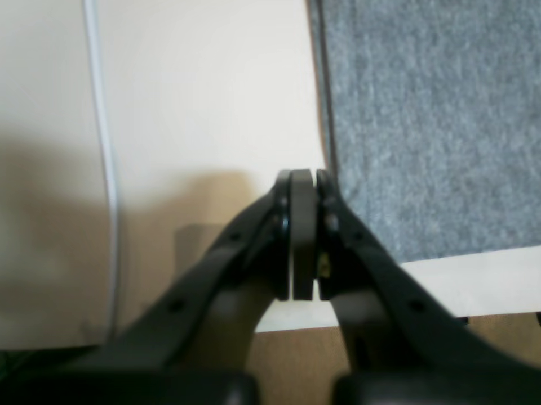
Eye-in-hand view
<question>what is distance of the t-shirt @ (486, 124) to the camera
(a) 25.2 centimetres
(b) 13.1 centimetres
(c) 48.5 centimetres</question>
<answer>(b) 13.1 centimetres</answer>
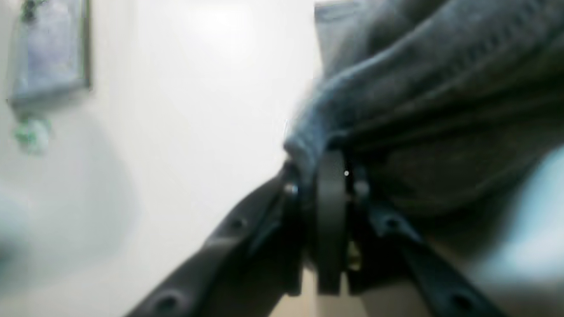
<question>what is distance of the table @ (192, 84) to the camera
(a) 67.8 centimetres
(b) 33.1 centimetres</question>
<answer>(b) 33.1 centimetres</answer>
